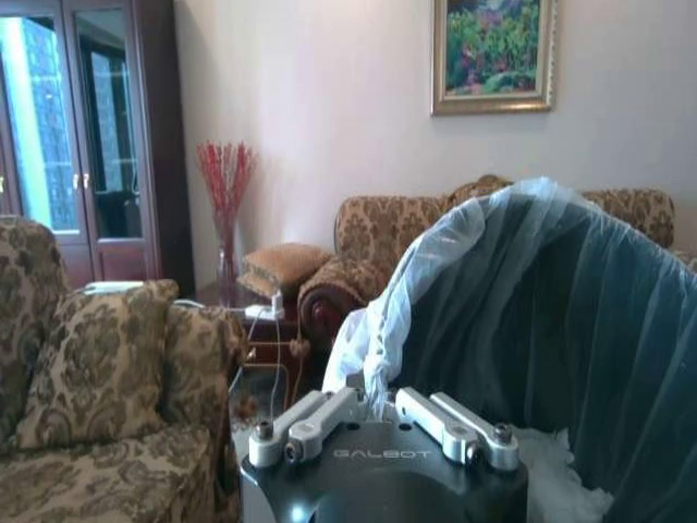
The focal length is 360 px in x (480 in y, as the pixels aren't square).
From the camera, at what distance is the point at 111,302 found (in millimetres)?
1166

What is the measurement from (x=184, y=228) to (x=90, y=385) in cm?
165.5

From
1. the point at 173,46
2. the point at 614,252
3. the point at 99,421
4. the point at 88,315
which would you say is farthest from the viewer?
the point at 173,46

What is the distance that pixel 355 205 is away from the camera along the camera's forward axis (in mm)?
2266

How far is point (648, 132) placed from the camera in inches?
91.91

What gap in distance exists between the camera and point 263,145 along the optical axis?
2568 millimetres

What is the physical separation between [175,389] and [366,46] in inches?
79.70

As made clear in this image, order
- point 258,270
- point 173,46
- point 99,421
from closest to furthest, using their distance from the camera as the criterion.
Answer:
point 99,421, point 258,270, point 173,46

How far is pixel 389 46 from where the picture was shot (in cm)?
241.7

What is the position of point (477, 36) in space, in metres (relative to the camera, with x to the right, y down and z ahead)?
(0.833, -1.134, 2.346)

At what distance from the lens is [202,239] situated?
2694mm

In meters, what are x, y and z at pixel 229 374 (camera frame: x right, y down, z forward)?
(-0.437, 0.293, 1.250)

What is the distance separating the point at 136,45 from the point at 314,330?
1.706 m

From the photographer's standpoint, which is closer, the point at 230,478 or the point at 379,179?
the point at 230,478

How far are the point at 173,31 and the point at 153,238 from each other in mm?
1112

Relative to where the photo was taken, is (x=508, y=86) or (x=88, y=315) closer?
(x=88, y=315)

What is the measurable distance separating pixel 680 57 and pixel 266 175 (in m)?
2.807

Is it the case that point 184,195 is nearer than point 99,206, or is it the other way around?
point 99,206

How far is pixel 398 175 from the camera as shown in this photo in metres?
2.508

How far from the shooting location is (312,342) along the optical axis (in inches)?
69.62

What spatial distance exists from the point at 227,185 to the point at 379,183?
3.539 ft

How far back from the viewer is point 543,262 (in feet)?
0.859

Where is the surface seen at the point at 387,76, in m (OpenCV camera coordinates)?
(0.239, -0.969, 2.442)
